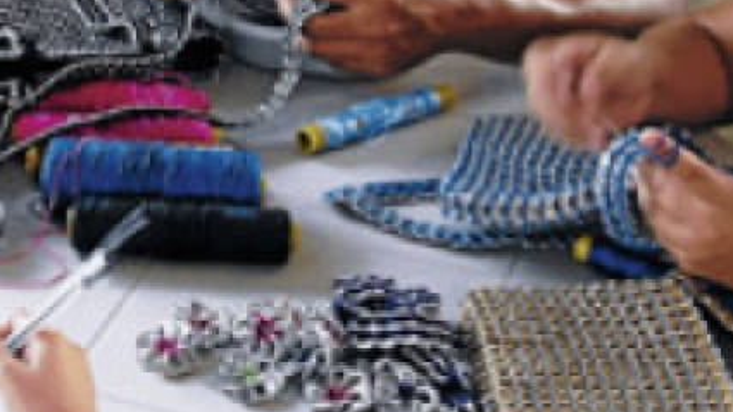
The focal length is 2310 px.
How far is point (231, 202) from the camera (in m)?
1.57
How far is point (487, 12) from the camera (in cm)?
181.0
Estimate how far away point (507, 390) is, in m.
1.39
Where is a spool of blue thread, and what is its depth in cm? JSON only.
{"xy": [147, 171], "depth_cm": 157.4}
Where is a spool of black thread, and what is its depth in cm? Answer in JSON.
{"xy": [190, 230], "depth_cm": 153.1}
